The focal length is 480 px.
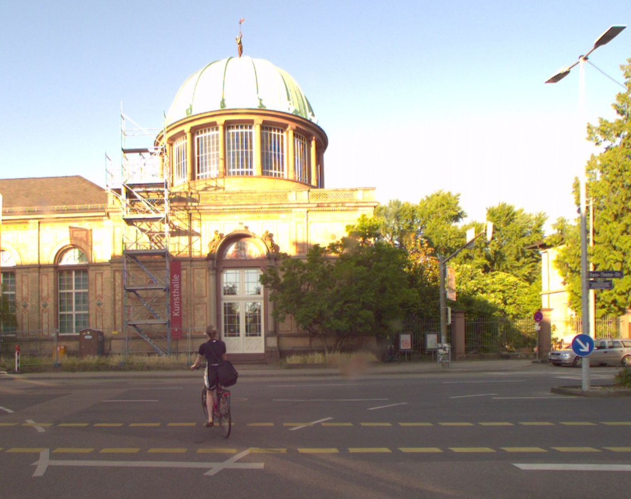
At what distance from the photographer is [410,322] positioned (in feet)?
109

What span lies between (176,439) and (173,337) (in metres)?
19.0

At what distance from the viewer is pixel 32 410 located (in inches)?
384

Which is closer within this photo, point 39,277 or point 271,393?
point 271,393

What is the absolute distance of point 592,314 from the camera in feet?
111

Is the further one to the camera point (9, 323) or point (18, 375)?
point (9, 323)

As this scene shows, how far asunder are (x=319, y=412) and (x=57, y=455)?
17.6 feet

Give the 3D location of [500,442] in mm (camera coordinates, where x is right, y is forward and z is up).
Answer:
(2614, 7086, -2743)

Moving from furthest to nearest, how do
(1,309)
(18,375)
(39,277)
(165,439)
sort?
(39,277) → (1,309) → (18,375) → (165,439)

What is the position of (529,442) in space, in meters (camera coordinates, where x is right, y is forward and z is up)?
(3.01, 7.14, -2.74)

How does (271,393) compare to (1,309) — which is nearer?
(271,393)

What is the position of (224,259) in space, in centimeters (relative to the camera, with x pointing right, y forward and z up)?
(-576, 2974, -56)

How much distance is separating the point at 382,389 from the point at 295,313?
443 inches

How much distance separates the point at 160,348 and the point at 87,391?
48.0 feet

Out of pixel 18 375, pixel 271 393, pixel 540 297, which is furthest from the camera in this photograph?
pixel 540 297

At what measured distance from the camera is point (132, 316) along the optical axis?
28.2 metres

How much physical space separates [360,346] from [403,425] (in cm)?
2159

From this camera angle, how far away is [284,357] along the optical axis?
94.3 ft

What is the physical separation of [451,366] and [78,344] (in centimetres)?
2212

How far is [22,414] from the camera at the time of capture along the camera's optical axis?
361 inches

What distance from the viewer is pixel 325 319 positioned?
25431 mm

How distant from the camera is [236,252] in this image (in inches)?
1178

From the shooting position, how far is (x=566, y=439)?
7418mm
